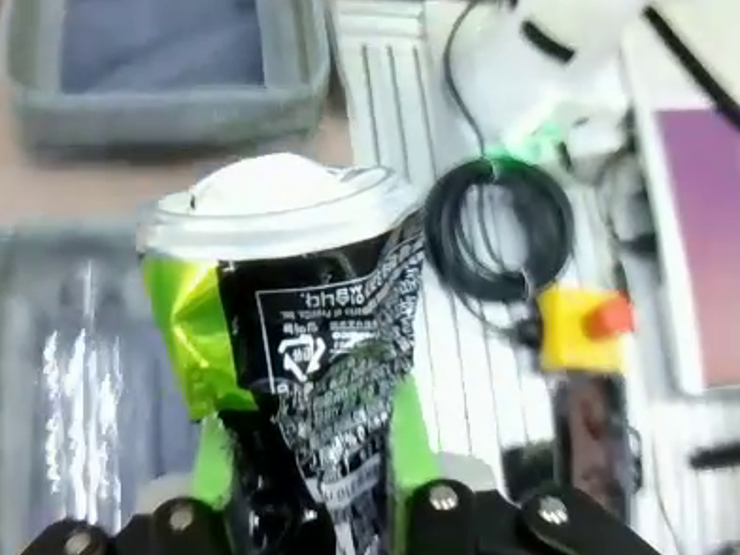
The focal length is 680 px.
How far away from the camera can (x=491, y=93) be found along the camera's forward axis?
0.68 m

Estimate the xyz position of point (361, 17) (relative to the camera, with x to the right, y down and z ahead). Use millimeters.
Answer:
(-5, -294, 743)

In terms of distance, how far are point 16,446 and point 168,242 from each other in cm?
34.5

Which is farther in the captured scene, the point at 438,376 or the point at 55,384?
the point at 438,376

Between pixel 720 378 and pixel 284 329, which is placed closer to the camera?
pixel 284 329

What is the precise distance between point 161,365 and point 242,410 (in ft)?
1.11

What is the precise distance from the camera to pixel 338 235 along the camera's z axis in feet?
0.35

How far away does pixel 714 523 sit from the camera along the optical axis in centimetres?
66.2

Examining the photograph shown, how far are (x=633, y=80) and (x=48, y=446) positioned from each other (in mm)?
708

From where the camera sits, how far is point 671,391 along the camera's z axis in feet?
2.28

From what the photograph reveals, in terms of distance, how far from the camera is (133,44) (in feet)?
1.64

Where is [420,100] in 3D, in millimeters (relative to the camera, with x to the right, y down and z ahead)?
(56, -190, 726)

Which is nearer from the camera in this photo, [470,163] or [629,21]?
[629,21]

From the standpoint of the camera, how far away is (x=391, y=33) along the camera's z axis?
745 mm

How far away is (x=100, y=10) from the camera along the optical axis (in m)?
0.50

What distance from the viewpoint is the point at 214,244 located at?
106 mm

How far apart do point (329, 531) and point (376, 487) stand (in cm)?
1.3
